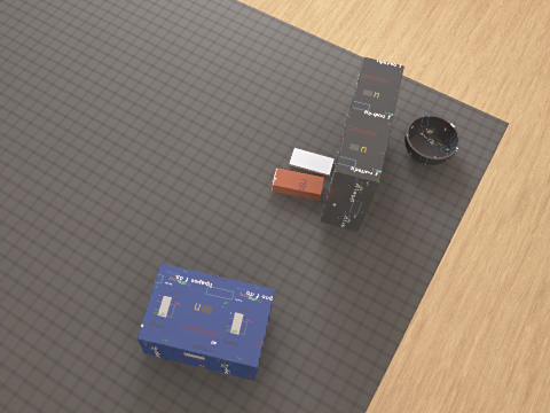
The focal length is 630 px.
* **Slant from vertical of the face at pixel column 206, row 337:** 90°
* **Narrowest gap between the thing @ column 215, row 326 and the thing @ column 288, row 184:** 20.8 cm
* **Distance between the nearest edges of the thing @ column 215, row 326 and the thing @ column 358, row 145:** 17.6 cm
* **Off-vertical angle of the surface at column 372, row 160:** 90°
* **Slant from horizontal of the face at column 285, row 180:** 1°
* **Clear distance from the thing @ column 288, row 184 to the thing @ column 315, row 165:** 1.7 cm
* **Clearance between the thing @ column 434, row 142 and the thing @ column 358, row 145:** 3.9 cm
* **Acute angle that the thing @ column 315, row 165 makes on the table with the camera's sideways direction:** 16°
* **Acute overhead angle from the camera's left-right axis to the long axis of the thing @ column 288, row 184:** 11°
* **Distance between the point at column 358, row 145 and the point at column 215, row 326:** 34.1 cm
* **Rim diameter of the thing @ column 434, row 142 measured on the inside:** 8.7 cm
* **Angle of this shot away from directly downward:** 28°
